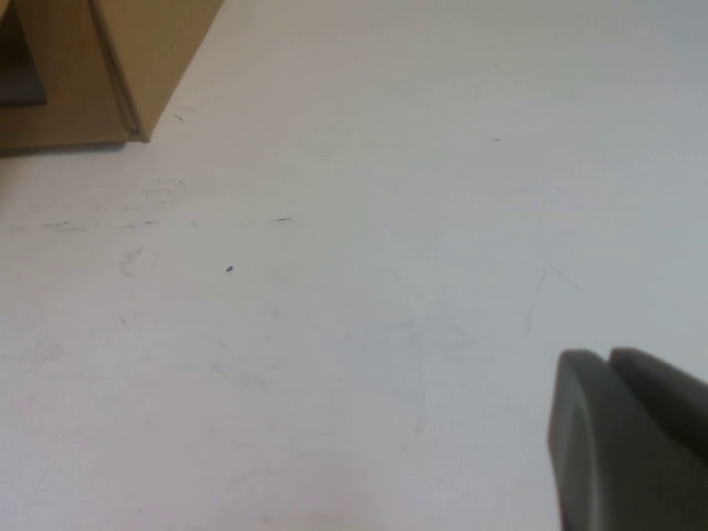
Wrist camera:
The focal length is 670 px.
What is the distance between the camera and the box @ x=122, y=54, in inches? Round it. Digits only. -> 17
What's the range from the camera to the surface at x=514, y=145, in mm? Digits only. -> 428
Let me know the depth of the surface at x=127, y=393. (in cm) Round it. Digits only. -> 30
